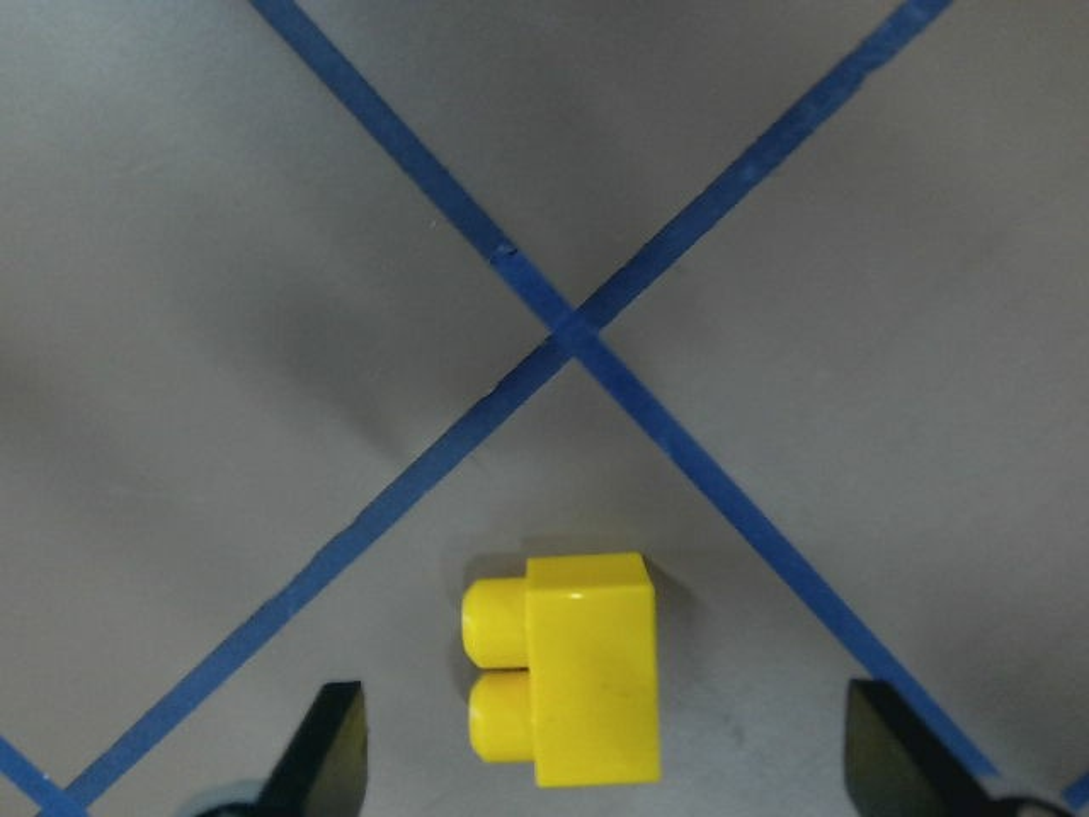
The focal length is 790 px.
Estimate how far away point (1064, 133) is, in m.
0.24
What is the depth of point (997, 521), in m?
0.26
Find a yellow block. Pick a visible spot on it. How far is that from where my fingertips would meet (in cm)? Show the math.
Where the fingertips would meet: at (610, 694), depth ≈ 16.0 cm
Yellow block: at (569, 705), depth ≈ 23.4 cm
Ahead = object depth - fingertip depth = 23.4 - 16.0 = 7.4 cm
Right of the fingertips ≈ -0.6 cm
Down from the fingertips ≈ 3.0 cm
Distance = √(ahead² + right² + down²) = √(7.4² + (-0.6)² + 3.0²) = 8.0 cm
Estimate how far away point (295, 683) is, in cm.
26.5
